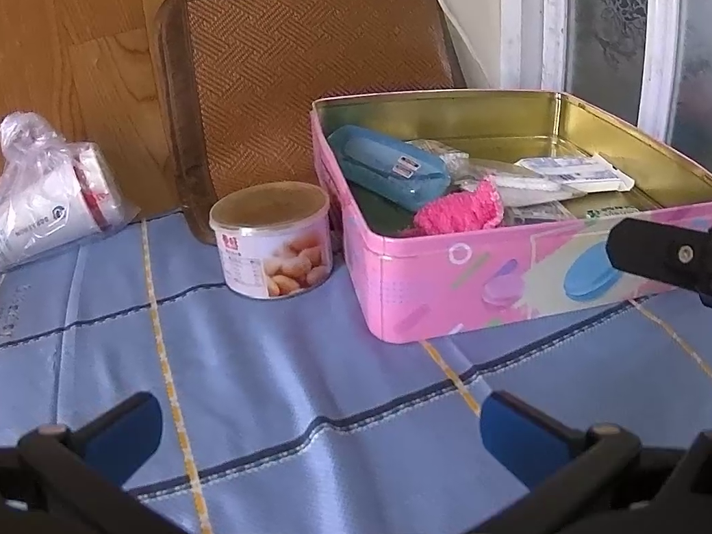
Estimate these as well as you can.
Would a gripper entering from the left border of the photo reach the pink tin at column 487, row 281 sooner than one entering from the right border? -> No
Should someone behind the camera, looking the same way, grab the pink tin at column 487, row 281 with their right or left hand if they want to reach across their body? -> Left
